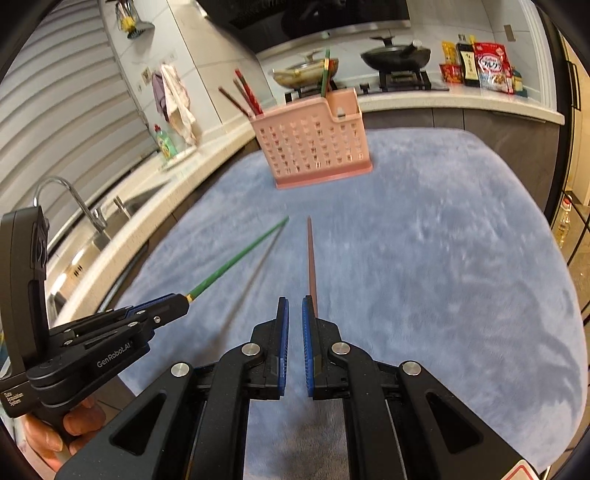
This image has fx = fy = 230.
depth gap point (202, 91) vs the blue cloth located at (423, 240) (centimeters):
50.8
point (236, 388) distance to camera (centimeters):
5.8
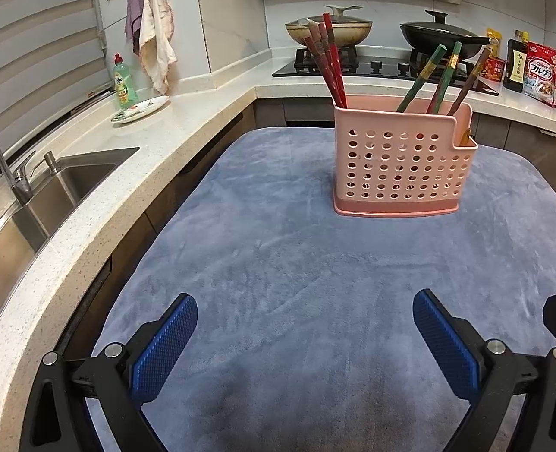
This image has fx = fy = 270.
the pink plastic utensil caddy located at (401, 163) distance to camera (centimeters):
27.8
